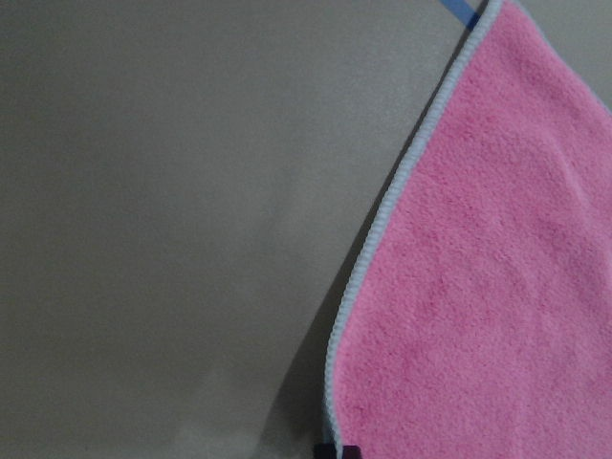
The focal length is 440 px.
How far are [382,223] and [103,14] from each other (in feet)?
0.42

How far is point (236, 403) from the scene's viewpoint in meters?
0.16

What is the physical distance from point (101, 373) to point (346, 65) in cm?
14.7

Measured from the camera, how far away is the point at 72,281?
0.14 metres

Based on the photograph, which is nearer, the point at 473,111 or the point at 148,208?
the point at 148,208

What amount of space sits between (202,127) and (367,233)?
7.8 centimetres

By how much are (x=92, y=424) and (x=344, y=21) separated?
176mm

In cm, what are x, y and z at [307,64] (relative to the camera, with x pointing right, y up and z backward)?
(0.1, 6.6, -17.6)

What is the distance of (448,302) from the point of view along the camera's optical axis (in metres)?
0.20

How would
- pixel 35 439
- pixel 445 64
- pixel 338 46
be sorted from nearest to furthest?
pixel 35 439, pixel 338 46, pixel 445 64

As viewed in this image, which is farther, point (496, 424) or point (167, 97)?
point (496, 424)

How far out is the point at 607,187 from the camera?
0.789 ft

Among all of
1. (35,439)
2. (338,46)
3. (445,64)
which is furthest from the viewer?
(445,64)

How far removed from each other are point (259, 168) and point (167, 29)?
0.190ft

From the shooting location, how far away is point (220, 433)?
6.27 inches

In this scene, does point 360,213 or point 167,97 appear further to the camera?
point 360,213

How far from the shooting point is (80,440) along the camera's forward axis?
0.14m

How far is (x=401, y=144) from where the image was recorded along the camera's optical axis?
0.630 ft

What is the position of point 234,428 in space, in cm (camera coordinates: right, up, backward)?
(-2.6, -7.2, -16.1)

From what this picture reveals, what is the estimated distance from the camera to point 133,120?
0.15m

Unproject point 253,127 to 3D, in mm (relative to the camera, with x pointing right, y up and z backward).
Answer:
(-20, 39, -167)

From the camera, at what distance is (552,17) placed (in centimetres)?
23.2
